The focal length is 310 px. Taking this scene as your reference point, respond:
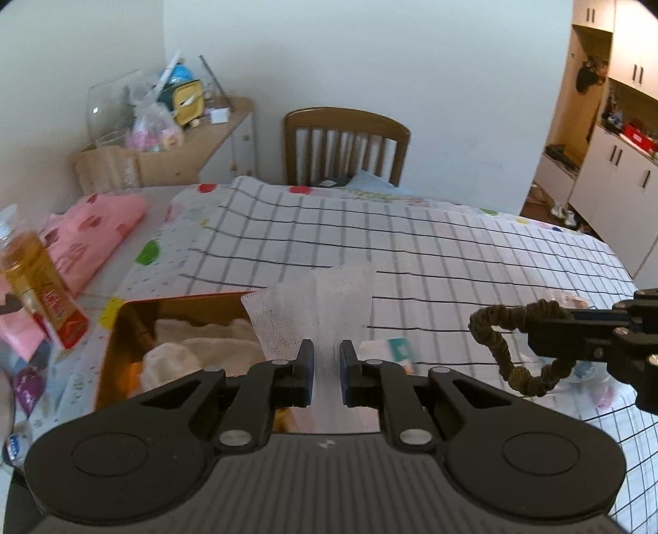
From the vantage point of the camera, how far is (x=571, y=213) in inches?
80.36

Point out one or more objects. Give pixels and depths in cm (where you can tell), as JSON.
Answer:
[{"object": "red box", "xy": [123, 329], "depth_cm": 26.5}, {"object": "amber bottle", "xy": [37, 288]}, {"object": "wooden chair", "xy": [346, 144], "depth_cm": 109.1}, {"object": "folded pink cloth", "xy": [95, 230], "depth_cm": 42.6}, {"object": "brown scrunchie", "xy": [514, 349]}, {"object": "bench", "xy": [452, 255], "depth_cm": 45.8}]

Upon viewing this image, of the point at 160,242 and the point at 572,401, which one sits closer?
the point at 572,401

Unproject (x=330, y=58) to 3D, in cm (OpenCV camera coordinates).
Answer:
(1.5, -77.0, 90.9)

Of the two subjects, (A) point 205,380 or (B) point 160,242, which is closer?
(A) point 205,380

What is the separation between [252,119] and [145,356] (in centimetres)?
105.3

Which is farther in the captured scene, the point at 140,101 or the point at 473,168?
the point at 473,168

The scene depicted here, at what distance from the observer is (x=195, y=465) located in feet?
0.156

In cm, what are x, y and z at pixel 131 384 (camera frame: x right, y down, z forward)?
(-20.2, 11.5, 25.9)

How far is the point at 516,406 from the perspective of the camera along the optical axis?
62 mm

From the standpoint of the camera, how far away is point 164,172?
566 mm

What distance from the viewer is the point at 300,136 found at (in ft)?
3.574

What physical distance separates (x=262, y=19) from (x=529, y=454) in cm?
122.7

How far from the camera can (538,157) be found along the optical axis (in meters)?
1.116

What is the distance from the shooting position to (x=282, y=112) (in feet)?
3.447

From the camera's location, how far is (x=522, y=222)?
557 mm

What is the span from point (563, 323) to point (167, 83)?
1.113 m

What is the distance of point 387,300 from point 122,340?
12.27 inches
